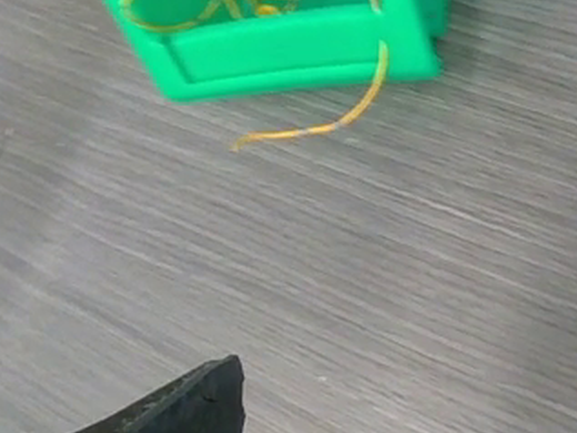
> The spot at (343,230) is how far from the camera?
32.1 cm
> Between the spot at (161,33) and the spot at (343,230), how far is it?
10.0 cm
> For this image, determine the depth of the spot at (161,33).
32.1 cm
